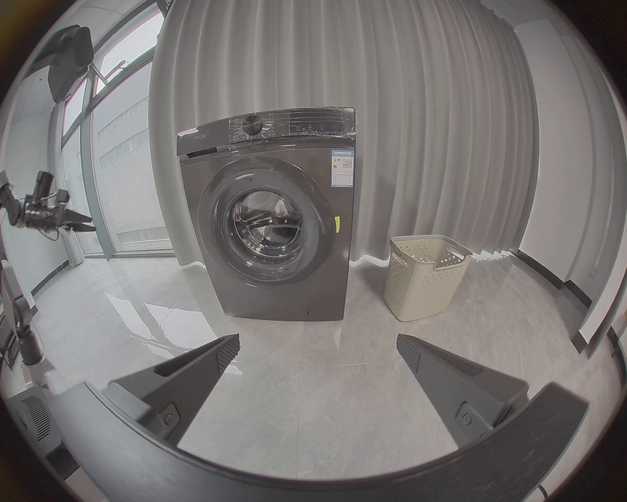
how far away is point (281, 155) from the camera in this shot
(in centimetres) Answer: 44.8 centimeters, roughly.
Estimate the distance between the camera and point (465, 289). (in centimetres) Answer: 88.3 centimeters from the camera.
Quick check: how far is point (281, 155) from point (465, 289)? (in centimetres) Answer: Best guess: 130.4 centimeters.
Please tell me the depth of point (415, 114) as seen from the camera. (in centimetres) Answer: I'd say 77.4 centimeters.
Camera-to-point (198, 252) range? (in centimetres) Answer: That's 119.4 centimeters.
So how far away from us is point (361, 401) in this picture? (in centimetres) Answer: The camera is 43.8 centimeters from point (361, 401).
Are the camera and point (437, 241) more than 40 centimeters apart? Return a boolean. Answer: True
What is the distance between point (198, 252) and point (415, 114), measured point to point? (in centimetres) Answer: Estimated: 181.0 centimeters.
